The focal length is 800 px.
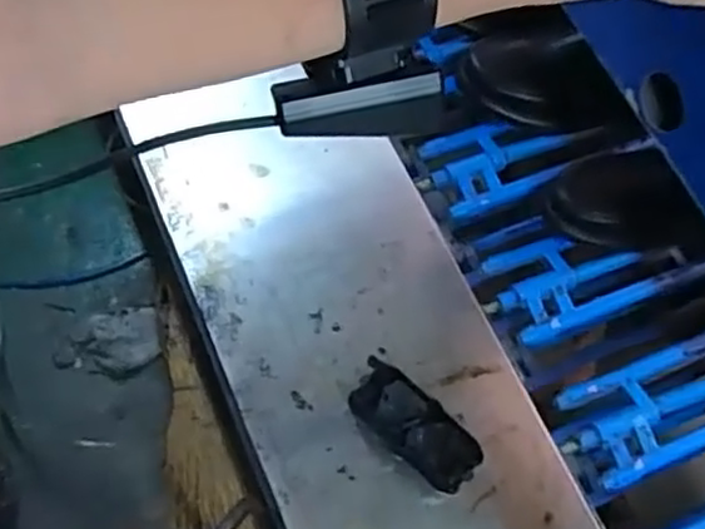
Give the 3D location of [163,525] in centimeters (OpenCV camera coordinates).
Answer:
(-30.6, 42.3, 128.4)

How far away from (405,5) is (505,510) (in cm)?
46.6

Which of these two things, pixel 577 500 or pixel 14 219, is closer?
pixel 577 500

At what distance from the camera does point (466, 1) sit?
31.8 centimetres

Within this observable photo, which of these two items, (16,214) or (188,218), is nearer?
(188,218)

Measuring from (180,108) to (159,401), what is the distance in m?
0.752

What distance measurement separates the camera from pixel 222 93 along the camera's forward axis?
29.86 inches

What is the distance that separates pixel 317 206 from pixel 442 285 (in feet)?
0.452

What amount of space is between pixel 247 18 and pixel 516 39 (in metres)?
0.627

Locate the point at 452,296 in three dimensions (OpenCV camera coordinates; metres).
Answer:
(0.089, 0.028, 0.715)

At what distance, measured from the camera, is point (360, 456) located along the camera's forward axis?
654 mm

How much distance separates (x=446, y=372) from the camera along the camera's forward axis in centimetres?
68.6

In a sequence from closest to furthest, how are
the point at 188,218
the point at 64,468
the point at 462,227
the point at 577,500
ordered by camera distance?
the point at 577,500 < the point at 188,218 < the point at 462,227 < the point at 64,468

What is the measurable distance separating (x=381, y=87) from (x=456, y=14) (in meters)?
0.041

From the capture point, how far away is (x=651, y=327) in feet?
3.184

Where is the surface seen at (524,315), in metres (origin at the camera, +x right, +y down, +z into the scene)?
(0.160, 0.047, 0.755)

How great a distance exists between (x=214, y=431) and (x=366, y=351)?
0.650m

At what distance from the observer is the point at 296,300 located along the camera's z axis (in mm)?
706

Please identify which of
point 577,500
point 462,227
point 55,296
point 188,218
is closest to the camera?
point 577,500

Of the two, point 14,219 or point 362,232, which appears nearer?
point 362,232

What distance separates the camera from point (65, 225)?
1569mm

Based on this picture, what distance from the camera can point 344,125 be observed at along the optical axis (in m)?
0.337

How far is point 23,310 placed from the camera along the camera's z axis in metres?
1.448
